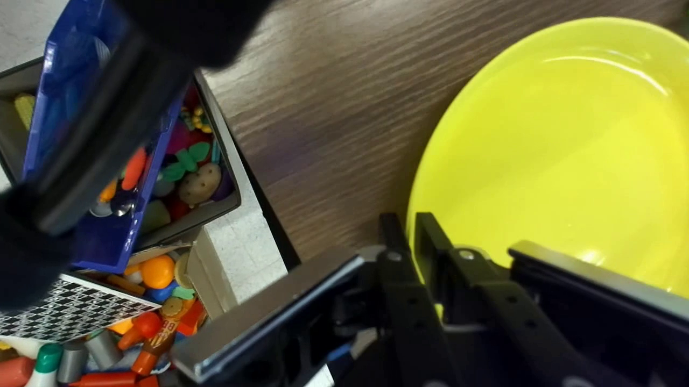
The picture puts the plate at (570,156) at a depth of 19.5 cm.
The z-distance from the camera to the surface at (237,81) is 16.4 cm.
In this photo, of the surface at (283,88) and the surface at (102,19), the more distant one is the surface at (102,19).
